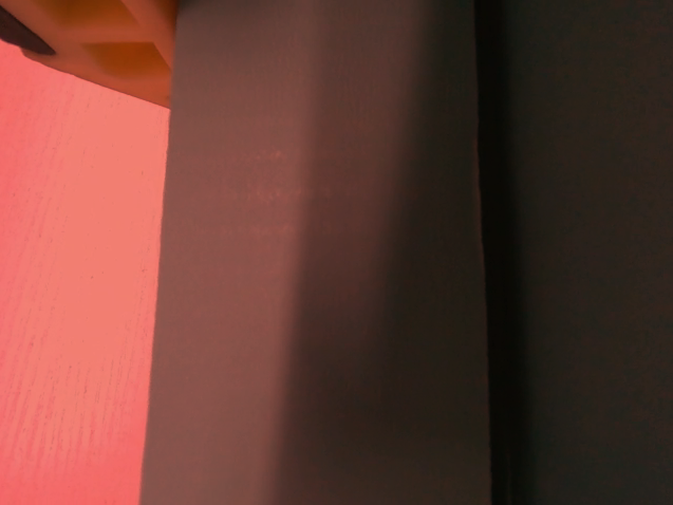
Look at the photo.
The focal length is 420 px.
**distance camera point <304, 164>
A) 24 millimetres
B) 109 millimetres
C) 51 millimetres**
C) 51 millimetres

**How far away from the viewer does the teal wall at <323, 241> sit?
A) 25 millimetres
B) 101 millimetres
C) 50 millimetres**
C) 50 millimetres

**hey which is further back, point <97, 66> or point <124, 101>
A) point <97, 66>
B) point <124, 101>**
B) point <124, 101>

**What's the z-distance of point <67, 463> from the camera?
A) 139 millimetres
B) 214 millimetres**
A) 139 millimetres

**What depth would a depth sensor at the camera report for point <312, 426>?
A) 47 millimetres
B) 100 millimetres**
A) 47 millimetres

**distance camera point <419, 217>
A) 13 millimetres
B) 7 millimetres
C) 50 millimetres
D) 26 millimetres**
C) 50 millimetres

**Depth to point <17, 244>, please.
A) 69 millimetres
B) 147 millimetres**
B) 147 millimetres

